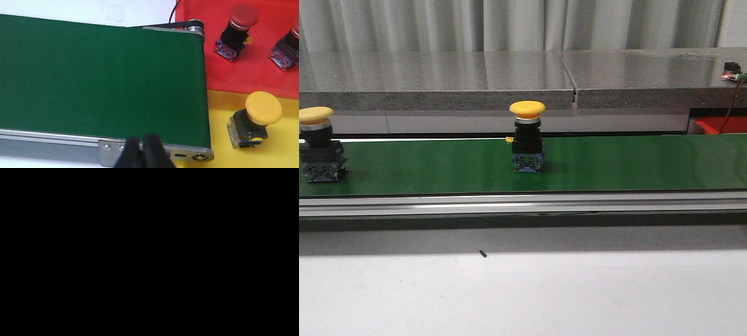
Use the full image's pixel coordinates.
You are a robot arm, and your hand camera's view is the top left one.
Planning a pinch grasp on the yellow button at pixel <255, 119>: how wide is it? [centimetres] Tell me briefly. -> The real-world width of the yellow button at pixel <255, 119> is close to 4 centimetres.
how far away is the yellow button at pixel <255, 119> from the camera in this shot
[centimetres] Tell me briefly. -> From the lens, the yellow button at pixel <255, 119> is about 31 centimetres away.
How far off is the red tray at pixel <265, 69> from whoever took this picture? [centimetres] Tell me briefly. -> The estimated depth of the red tray at pixel <265, 69> from the camera is 44 centimetres.
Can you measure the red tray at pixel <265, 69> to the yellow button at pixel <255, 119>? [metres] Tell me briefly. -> Straight-line distance, the red tray at pixel <265, 69> to the yellow button at pixel <255, 119>: 0.15 metres.
